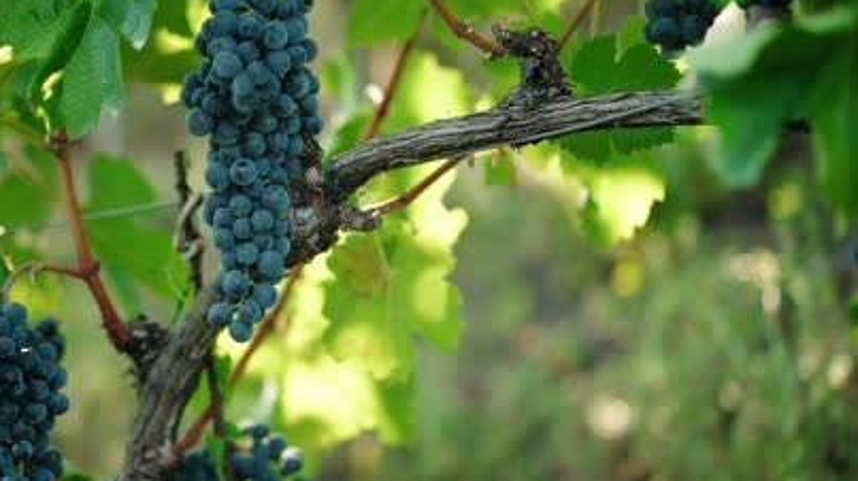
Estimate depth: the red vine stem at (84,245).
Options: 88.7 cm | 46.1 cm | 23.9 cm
88.7 cm
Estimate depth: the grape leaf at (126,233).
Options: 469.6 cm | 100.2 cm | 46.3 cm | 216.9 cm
100.2 cm
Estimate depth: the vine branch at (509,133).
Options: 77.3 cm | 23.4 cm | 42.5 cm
77.3 cm
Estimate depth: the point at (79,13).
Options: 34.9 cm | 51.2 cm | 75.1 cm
75.1 cm
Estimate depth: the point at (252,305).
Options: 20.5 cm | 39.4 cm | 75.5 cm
75.5 cm
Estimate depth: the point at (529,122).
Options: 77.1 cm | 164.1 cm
77.1 cm
